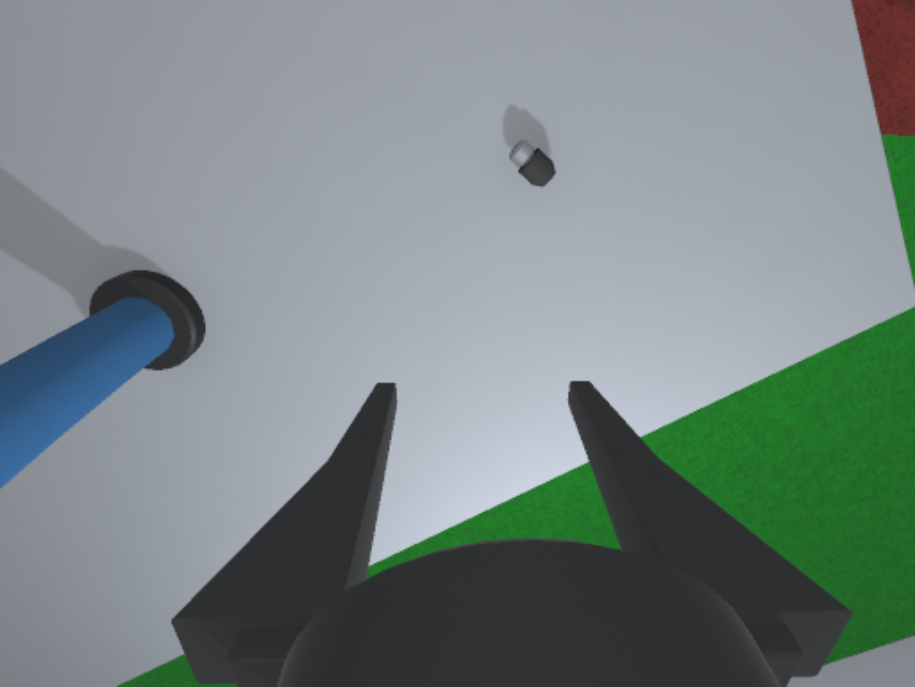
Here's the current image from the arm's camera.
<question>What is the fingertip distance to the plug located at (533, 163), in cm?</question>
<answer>The fingertips are 23.9 cm from the plug located at (533, 163).</answer>
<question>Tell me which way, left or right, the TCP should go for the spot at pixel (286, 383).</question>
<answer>Left, that's it.</answer>
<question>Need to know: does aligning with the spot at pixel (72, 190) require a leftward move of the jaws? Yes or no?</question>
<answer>Yes</answer>
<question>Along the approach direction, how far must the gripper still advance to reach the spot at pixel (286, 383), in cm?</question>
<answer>Approximately 24.7 cm.</answer>
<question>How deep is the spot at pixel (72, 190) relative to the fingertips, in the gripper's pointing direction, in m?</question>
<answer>0.249 m forward.</answer>
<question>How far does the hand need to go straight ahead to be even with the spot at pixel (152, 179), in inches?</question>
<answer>9.8 in or so.</answer>
